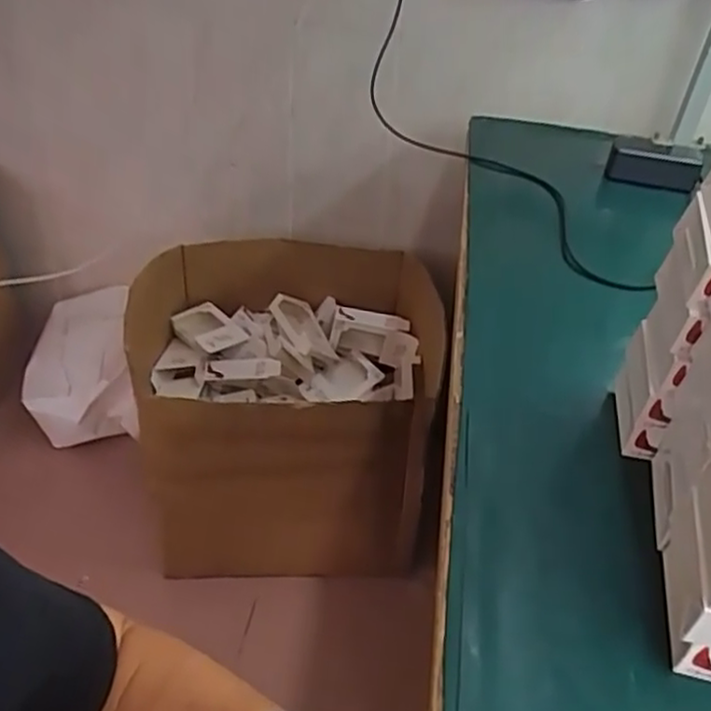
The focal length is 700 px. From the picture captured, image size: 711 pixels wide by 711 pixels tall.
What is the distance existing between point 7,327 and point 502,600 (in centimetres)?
140.3

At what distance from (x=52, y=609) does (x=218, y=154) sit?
125.3cm

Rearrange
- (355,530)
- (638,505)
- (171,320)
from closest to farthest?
(638,505) < (355,530) < (171,320)

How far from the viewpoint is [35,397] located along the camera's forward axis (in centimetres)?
150.6

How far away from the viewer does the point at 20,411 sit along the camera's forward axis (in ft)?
5.129

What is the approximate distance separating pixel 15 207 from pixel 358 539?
3.705 ft

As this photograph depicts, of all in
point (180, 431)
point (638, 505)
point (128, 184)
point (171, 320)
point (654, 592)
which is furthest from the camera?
point (128, 184)

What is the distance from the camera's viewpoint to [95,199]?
1.642 metres

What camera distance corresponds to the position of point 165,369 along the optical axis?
4.658 feet

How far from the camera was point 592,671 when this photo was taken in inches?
18.48

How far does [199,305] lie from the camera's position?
4.869ft

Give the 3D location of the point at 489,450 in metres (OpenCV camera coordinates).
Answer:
(0.121, 0.086, 0.635)

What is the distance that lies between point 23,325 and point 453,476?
132.7 centimetres

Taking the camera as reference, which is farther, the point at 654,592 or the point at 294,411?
the point at 294,411

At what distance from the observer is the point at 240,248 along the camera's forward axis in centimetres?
147.0

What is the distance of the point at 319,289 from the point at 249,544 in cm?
53.0

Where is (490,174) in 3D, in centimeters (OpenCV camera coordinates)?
(20.8, -28.0, 108.2)

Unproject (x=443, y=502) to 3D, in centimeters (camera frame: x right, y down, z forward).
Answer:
(7.1, 11.9, 56.7)

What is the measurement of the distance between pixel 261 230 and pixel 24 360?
2.037ft

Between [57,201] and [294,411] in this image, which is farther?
[57,201]

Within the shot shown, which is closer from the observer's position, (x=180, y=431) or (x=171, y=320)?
(x=180, y=431)

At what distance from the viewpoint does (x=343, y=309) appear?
146.7cm

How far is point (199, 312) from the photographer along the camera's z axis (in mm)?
1483
